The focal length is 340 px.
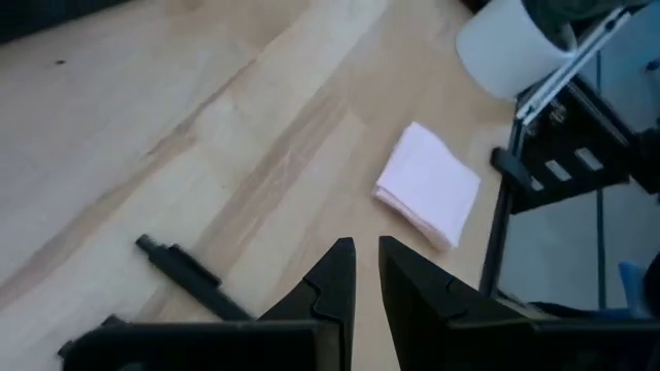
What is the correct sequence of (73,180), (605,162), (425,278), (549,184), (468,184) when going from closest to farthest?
(425,278), (73,180), (468,184), (605,162), (549,184)

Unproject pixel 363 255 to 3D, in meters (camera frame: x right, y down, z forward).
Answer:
(0.020, 0.042, 0.212)

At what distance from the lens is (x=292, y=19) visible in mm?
255

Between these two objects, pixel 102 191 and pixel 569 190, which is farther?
pixel 569 190

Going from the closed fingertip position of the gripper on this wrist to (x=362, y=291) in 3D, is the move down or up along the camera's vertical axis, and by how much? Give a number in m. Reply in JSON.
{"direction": "down", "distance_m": 0.043}

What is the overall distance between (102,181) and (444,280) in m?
0.158

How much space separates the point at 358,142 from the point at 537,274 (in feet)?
4.703

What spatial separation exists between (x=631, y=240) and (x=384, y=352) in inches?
94.35

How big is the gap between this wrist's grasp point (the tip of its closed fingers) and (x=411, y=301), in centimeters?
3.7

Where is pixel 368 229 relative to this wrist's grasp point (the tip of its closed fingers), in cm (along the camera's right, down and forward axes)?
(1.4, 0.7, 11.1)

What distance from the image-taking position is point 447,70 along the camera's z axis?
338 mm

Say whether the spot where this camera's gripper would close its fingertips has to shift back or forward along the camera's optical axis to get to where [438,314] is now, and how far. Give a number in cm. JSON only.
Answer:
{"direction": "back", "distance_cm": 4.9}

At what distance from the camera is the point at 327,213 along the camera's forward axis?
0.687 ft

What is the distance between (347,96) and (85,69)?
0.162 meters

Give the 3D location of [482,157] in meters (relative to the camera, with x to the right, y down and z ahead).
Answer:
(0.142, -0.030, 0.315)

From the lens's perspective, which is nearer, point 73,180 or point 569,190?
point 73,180

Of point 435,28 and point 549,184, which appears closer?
point 435,28

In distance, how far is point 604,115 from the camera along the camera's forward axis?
0.441 metres

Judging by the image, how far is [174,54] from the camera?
0.644 ft

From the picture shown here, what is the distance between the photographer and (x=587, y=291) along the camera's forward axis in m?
1.494

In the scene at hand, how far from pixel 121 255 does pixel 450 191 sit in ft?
0.711

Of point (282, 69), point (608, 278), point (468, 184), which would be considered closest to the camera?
point (282, 69)

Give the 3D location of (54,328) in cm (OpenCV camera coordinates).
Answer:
(-10.9, 5.5, 13.0)

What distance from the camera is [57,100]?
15.8cm

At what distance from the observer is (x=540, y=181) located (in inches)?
20.25

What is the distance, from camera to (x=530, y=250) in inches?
54.74

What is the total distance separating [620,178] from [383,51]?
0.408 meters
